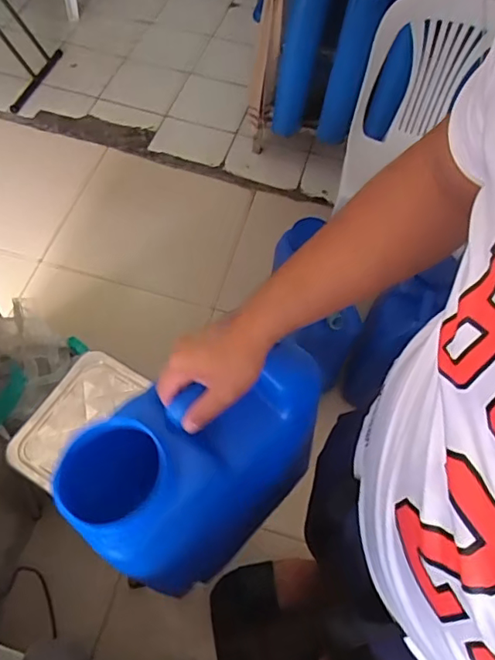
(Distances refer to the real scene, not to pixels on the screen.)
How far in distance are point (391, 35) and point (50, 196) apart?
127.3 centimetres

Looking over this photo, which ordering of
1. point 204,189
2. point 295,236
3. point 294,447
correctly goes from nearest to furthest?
point 294,447 → point 295,236 → point 204,189

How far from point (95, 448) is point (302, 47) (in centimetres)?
146.3

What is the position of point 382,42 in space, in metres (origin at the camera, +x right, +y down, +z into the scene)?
(0.351, -0.753, 1.390)

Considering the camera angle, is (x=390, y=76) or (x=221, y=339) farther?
(x=390, y=76)

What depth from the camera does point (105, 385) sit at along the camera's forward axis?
42.16 inches

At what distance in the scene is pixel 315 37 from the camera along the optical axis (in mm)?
1578

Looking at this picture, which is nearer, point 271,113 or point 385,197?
point 385,197

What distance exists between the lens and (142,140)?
2081 millimetres

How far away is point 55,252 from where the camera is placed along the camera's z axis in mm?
1944

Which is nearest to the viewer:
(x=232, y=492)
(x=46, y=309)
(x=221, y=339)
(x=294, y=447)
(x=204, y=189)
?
(x=221, y=339)

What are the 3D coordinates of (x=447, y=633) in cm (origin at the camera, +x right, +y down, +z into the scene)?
(12.9, 19.7, 36.2)

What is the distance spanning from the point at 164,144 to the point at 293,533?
1497 millimetres

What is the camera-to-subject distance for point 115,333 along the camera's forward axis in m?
1.888

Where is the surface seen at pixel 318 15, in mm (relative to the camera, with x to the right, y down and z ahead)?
(200, -897, 1506)

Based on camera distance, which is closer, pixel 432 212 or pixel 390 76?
pixel 432 212

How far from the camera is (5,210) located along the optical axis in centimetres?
186.1

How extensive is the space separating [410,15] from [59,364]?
122.1 cm

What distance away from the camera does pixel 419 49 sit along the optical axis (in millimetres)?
1416

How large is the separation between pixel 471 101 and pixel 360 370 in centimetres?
110.9

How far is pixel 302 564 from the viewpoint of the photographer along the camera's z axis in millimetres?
1360

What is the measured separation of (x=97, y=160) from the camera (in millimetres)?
1996

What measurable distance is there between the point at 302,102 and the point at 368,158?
38.4 cm
